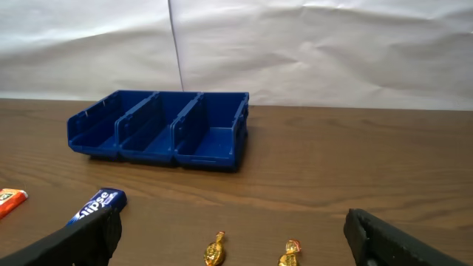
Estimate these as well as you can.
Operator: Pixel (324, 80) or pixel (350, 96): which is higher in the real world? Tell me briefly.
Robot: It's pixel (324, 80).
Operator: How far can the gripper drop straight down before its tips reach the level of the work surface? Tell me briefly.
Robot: The tips are 6.9 inches up.
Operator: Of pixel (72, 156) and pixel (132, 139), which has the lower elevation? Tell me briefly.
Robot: Pixel (72, 156) is lower.
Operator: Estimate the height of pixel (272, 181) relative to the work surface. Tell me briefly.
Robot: Its height is 0.0 inches.
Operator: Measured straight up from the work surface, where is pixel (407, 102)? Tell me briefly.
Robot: Its height is 0.8 inches.
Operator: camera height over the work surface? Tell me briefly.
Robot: The camera is at 9.9 inches.
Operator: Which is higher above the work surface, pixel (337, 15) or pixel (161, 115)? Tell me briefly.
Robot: It's pixel (337, 15).
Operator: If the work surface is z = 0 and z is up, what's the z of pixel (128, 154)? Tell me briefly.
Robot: Its height is 1.3 inches.
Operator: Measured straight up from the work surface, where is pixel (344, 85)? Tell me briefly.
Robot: It's 2.3 inches up.
